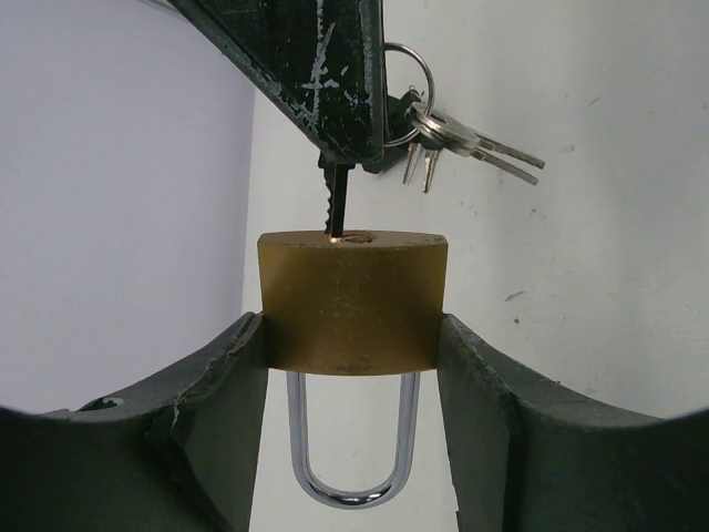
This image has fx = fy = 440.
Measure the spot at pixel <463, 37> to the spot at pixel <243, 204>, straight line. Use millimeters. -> Roughly 465 mm.
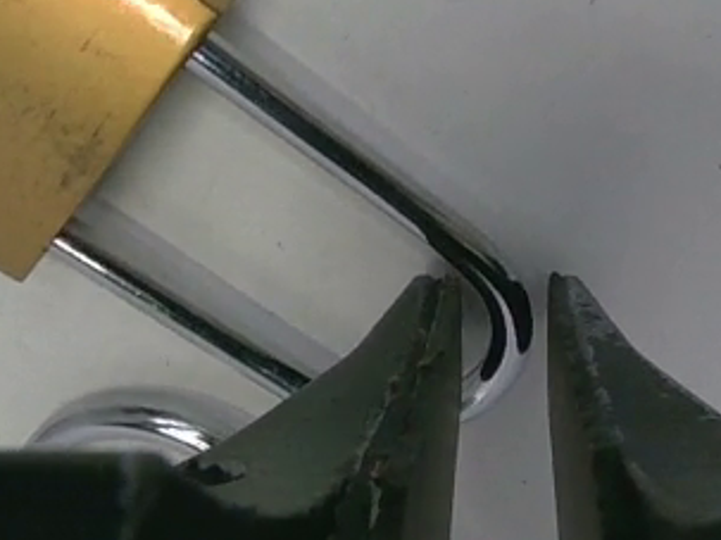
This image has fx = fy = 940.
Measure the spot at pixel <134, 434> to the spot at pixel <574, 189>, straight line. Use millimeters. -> Roughly 93 mm.
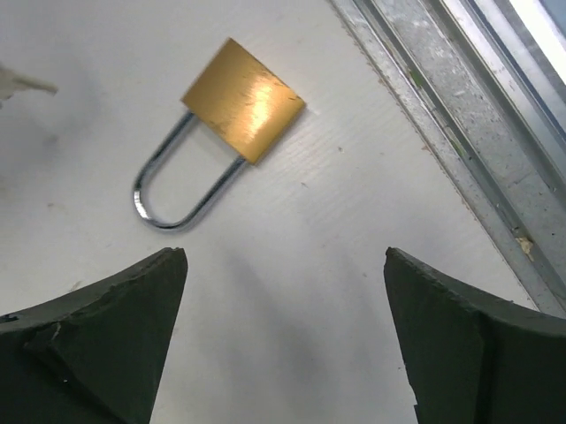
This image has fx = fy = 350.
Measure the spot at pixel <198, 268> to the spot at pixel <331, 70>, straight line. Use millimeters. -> Roughly 142 mm.
